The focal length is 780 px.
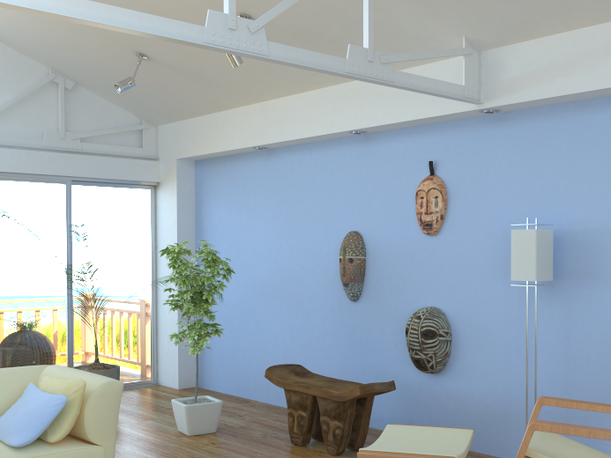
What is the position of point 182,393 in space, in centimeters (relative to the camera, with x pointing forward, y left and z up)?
(730, 115, -153)

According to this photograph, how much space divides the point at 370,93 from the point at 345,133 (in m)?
0.43

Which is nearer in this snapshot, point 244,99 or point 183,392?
point 244,99

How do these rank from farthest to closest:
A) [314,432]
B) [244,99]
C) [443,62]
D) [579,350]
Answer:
1. [244,99]
2. [314,432]
3. [443,62]
4. [579,350]

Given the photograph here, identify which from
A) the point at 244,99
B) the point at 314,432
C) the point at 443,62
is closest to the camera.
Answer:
the point at 443,62

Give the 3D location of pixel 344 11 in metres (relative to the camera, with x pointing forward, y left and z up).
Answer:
(4.85, -0.24, 1.33)

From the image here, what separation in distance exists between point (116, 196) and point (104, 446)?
3.88m

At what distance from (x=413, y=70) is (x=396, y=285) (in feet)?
4.96

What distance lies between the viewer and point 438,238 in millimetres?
5297

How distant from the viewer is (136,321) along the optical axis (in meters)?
7.72

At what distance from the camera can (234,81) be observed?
6314 mm

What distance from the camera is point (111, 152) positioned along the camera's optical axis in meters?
7.53

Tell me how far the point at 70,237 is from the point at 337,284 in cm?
267

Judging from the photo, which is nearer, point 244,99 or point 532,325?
point 532,325

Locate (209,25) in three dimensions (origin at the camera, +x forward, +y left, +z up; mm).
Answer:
(3559, 422, 898)

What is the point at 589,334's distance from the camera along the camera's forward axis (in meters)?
4.40

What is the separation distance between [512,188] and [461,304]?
848 millimetres

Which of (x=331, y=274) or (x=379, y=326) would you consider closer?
(x=379, y=326)

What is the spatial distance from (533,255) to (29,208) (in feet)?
15.0

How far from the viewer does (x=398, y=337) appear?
557 cm

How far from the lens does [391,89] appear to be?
5392 mm

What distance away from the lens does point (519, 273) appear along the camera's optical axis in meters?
4.49

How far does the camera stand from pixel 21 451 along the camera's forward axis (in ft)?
12.7
